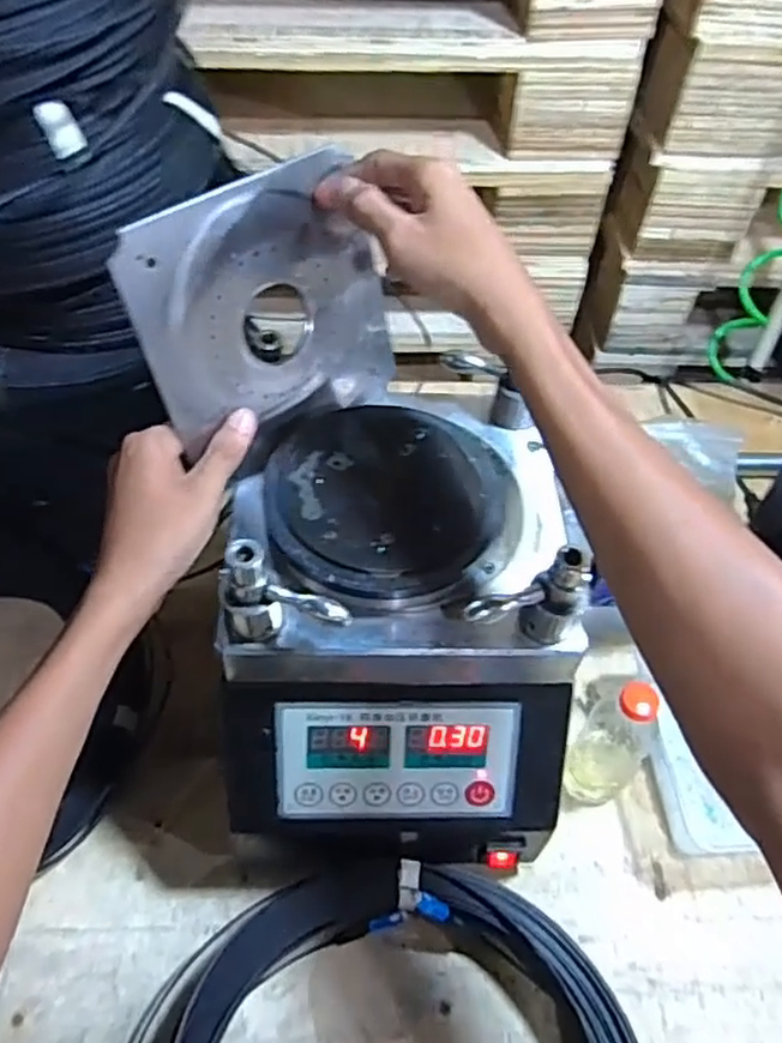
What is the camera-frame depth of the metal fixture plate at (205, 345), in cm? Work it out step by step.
Opposite edges: (154, 214), (257, 471)
Physical size across the line of sight ≈ 17.5 cm
Apparent size = sqrt((257 - 154)^2 + (471 - 214)^2) = 277 px
Focal length ≈ 790 px
Depth = focal length * physical size / apparent size = 790 * 17.5 / 277 = 49.9 cm
